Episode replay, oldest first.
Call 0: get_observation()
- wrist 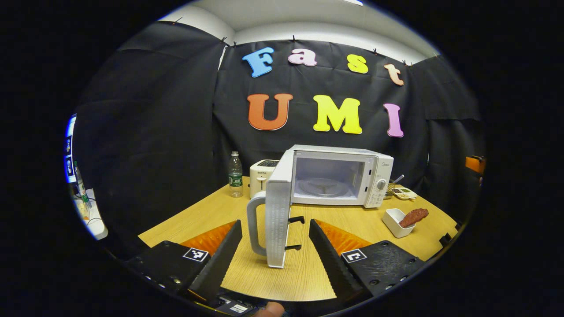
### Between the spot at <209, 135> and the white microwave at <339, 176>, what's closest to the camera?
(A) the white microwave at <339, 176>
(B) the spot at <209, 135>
(A) the white microwave at <339, 176>

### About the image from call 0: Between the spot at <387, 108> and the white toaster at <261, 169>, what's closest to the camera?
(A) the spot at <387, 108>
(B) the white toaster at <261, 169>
(B) the white toaster at <261, 169>

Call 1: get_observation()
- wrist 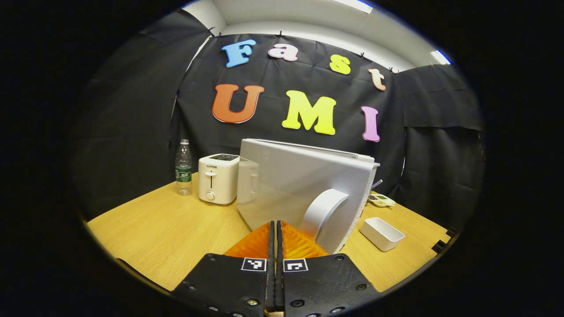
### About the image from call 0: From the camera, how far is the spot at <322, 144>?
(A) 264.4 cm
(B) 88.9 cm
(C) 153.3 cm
(B) 88.9 cm

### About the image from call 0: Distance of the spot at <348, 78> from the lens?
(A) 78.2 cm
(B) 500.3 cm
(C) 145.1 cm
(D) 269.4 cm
(A) 78.2 cm

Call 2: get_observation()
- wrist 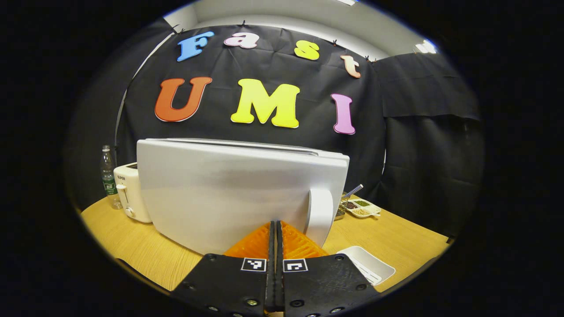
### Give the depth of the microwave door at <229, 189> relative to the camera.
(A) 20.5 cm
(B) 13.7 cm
(B) 13.7 cm

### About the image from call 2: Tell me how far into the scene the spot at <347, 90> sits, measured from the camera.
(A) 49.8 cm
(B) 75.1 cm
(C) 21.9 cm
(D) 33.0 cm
(B) 75.1 cm

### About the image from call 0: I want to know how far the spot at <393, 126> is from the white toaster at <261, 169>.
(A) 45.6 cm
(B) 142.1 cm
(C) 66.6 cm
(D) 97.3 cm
(D) 97.3 cm

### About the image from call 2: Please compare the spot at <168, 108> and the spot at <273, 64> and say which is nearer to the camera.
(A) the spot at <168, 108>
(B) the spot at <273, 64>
(A) the spot at <168, 108>

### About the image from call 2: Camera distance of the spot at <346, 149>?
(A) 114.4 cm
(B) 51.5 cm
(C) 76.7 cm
(C) 76.7 cm

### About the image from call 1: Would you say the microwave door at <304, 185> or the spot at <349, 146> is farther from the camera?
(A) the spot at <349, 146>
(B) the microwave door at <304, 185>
(A) the spot at <349, 146>

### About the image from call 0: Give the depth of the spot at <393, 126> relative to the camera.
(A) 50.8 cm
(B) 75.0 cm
(B) 75.0 cm

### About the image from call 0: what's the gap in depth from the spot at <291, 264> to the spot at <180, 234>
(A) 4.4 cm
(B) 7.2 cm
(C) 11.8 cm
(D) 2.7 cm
(A) 4.4 cm

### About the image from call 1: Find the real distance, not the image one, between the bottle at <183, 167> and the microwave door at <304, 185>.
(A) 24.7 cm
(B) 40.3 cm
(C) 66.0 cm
(B) 40.3 cm

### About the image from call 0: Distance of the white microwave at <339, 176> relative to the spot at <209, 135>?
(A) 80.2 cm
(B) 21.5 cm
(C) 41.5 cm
(A) 80.2 cm

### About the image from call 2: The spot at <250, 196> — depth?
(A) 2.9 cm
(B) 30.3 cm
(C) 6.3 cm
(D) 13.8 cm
(D) 13.8 cm

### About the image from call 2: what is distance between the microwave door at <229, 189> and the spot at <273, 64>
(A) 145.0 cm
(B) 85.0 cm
(B) 85.0 cm

